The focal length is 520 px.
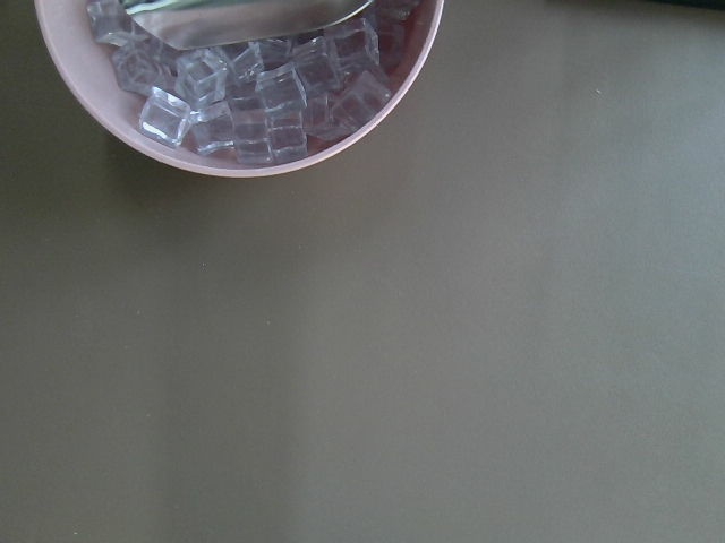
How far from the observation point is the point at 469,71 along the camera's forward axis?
1.147 ft

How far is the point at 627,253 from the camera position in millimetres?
352

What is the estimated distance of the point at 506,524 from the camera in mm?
355

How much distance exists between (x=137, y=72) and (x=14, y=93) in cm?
12.1

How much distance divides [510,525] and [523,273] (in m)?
0.172

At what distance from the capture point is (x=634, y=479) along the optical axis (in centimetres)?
35.5

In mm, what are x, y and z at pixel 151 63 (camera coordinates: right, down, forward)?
(-118, -115, 292)

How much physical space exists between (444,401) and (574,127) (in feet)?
0.668

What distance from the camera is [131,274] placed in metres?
0.351

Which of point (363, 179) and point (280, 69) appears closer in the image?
point (280, 69)

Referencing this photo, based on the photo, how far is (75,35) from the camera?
273 millimetres

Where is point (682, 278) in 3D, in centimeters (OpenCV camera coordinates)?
(21.5, 0.6, 35.2)

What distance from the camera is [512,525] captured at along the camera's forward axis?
355 millimetres

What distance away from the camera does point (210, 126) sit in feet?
0.979

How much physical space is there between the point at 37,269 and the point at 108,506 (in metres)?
0.167

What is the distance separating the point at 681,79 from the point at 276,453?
370mm

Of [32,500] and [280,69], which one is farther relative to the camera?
[32,500]

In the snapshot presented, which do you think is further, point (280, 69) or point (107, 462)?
point (107, 462)

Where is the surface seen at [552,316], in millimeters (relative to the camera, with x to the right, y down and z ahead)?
(127, 31, 353)

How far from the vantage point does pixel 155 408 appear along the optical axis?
1.159ft

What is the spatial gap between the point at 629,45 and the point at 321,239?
24.4 cm
